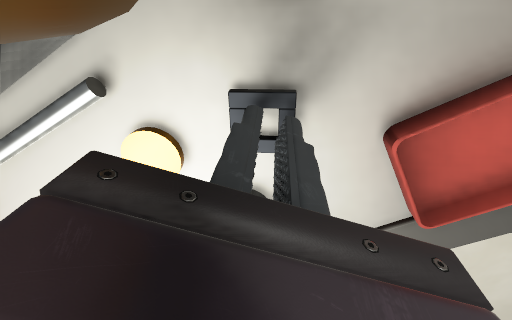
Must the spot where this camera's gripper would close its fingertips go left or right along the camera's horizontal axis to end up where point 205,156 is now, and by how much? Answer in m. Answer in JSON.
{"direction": "left", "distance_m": 0.051}

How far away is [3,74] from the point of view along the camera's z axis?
0.16m

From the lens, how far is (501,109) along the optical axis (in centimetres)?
18.4

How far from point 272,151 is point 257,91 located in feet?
0.16

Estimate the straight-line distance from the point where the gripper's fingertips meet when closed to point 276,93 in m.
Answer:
0.02

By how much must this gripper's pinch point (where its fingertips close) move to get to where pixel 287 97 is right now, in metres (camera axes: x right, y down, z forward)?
(0.013, -0.021, 0.002)

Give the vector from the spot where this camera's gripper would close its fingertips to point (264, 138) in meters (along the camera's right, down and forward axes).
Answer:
(-0.003, 0.006, 0.020)

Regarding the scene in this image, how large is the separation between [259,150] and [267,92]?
46 mm

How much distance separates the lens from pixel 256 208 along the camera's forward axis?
7.3 cm

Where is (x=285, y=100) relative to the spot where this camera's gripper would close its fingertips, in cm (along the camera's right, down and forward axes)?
(1.1, -1.9, 0.3)

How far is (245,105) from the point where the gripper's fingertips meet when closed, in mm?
24

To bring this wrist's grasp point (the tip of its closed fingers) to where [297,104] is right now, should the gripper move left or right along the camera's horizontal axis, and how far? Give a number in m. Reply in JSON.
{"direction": "right", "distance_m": 0.021}

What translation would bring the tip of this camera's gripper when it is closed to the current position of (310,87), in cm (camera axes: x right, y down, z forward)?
(2.9, -2.9, 0.5)

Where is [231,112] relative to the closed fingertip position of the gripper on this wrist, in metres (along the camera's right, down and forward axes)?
(-0.027, -0.012, 0.010)

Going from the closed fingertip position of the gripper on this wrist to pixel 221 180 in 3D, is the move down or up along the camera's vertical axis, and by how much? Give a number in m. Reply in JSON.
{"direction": "down", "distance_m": 0.030}

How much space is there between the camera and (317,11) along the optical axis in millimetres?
166

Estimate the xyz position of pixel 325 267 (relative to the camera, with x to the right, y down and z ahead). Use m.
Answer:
(0.016, 0.025, 0.062)

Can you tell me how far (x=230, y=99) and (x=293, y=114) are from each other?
4.6 centimetres

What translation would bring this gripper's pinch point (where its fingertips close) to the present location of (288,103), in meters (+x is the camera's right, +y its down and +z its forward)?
(0.014, -0.017, 0.004)

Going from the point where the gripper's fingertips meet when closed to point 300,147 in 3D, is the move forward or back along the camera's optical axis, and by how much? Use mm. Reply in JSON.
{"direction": "back", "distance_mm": 45}
